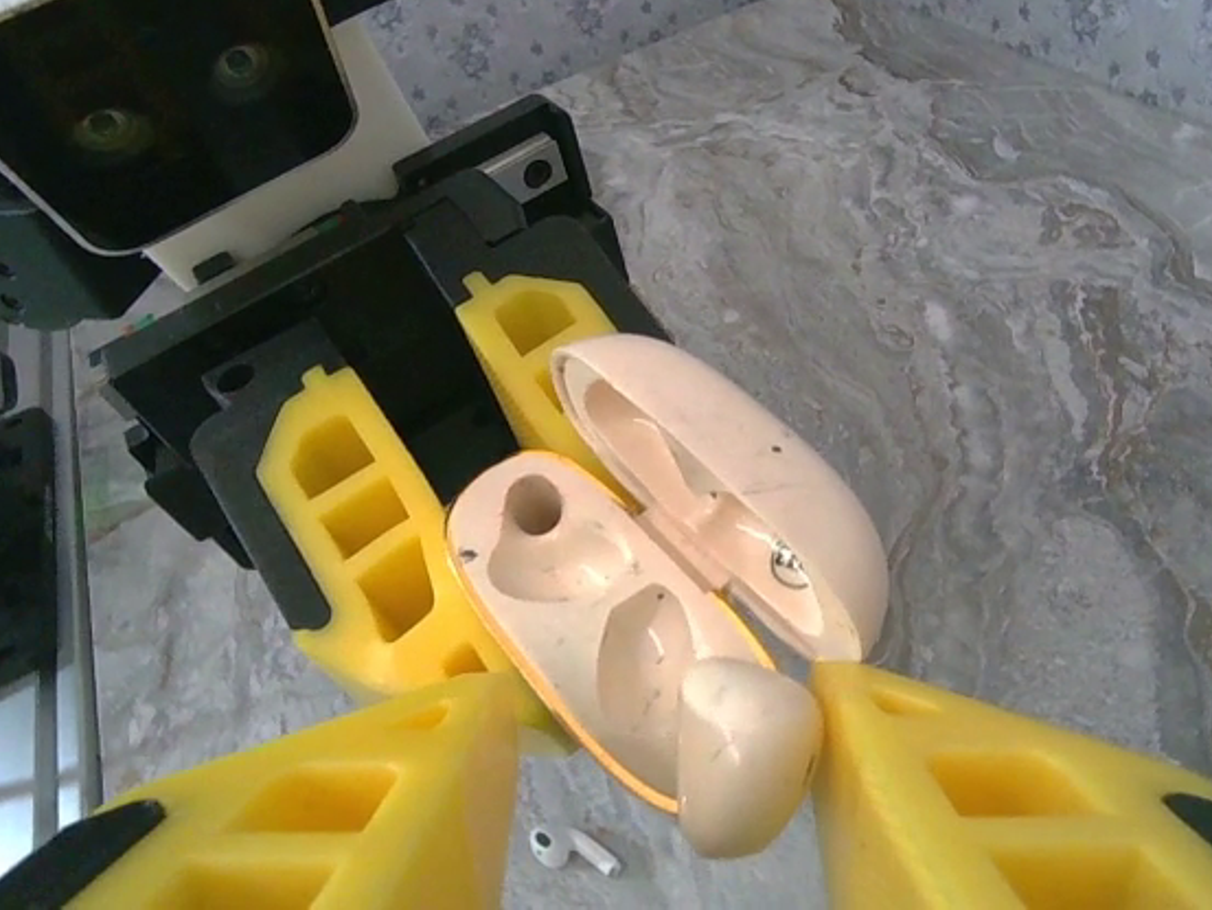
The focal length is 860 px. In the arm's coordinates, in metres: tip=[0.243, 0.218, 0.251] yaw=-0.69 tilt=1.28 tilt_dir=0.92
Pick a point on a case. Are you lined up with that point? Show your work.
Case: at (601, 593)
Where the gripper would land, going straight down: (663, 711)
Offset right in the picture ≈ -0.007 m
Offset up in the picture ≈ 0.013 m
Picture right, in the arm's axes = (cos(yaw), sin(yaw)) = (cos(-0.69), sin(-0.69)) = (0.771, -0.637)
Picture up, in the arm's axes = (-sin(yaw), cos(yaw)) = (0.637, 0.771)
Move = offset right · picture right + offset up · picture up = -0.007 · (0.771, -0.637) + 0.013 · (0.637, 0.771) = (0.003, 0.014) m
Goal = tip + move = (0.243, 0.218) + (0.003, 0.014) = (0.246, 0.232) m
Length of the move = √(0.003² + 0.014²) = 0.014 m
Lined up (within 0.02 m)? 0.014 < 0.02, so yes
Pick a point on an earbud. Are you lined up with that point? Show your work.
Earbud: at (553, 843)
Where the gripper would land, going straight down: (663, 711)
Offset right in the picture ≈ -0.068 m
Offset up in the picture ≈ 0.066 m (measured in the arm's xy plane; from this camera angle, the point appears below the landing spot)
Picture right, in the arm's axes = (cos(yaw), sin(yaw)) = (cos(-0.69), sin(-0.69)) = (0.771, -0.637)
Picture up, in the arm's axes = (-sin(yaw), cos(yaw)) = (0.637, 0.771)
Move = offset right · picture right + offset up · picture up = -0.068 · (0.771, -0.637) + 0.066 · (0.637, 0.771) = (-0.010, 0.094) m
Goal = tip + move = (0.243, 0.218) + (-0.010, 0.094) = (0.233, 0.312) m
Length of the move = √((-0.010)² + 0.094²) = 0.095 m
Lined up (within 0.02 m)? 0.095 ≥ 0.02, so no
